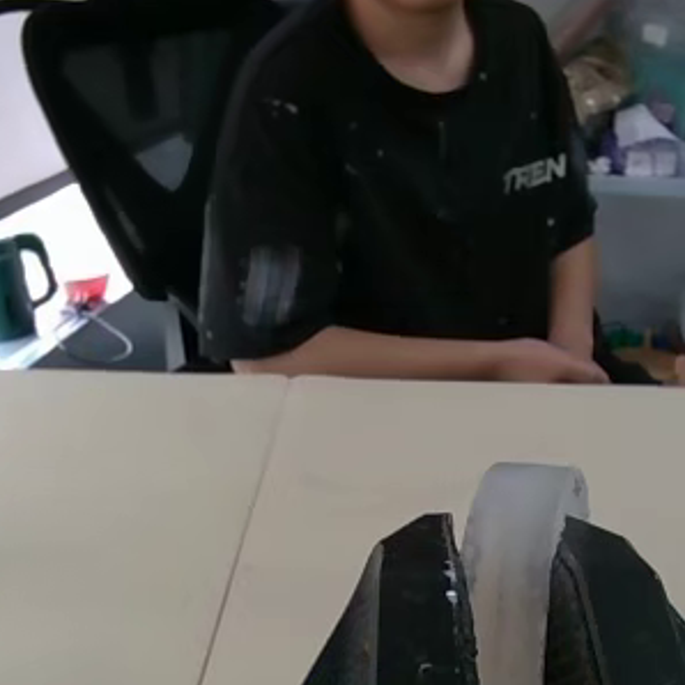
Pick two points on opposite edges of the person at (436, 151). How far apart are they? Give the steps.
True span: about 37.0 cm
Endpoints: (217, 151), (580, 151)
Span in pixels = 580 - 217 = 363 px
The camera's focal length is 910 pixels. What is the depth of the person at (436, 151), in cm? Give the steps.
Distance from the camera = focal length * true span / span in pixels = 910 * 37.0 / 363 = 92.8 cm
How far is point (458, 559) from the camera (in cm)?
8.8
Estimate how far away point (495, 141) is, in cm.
88.7
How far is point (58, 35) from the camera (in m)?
0.970
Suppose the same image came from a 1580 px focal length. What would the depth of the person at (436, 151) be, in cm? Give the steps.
Distance from the camera = focal length * true span / span in pixels = 1580 * 37.0 / 363 = 161.0 cm
